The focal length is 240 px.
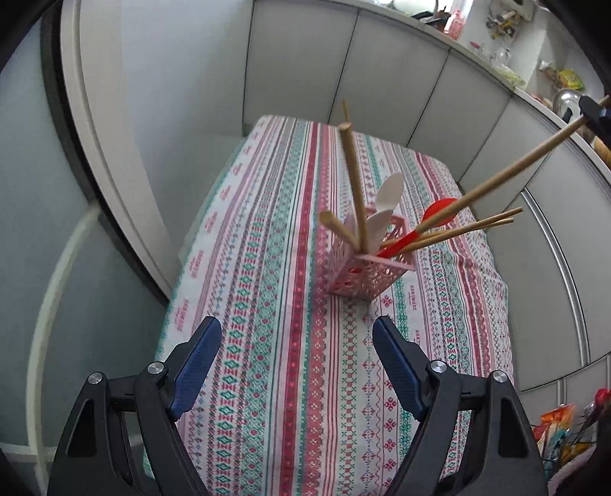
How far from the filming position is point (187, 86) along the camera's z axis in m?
0.422

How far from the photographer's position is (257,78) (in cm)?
79.0

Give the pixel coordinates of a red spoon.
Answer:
[435, 205]

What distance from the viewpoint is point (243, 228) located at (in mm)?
336

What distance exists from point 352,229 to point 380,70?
3.006ft

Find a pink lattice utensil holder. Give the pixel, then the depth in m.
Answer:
[359, 273], 0.254 m

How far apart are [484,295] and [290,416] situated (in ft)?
1.363

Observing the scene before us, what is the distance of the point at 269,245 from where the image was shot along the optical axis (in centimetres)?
32.8

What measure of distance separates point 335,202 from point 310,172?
3.59 inches

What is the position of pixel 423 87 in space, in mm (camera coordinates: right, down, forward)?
(543, -737, 708)

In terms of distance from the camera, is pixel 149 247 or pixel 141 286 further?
pixel 141 286

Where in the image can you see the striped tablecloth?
[275,343]

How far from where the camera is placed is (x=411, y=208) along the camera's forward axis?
44.7cm

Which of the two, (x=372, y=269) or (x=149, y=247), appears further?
(x=149, y=247)

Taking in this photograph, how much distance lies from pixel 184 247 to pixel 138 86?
1.675 ft

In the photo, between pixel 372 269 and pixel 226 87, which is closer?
pixel 372 269

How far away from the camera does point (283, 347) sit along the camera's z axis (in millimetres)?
258

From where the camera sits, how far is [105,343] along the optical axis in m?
0.220

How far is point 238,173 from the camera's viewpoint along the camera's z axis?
41.1 cm

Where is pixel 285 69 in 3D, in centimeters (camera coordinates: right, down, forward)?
(-5.3, -78.8, 75.0)
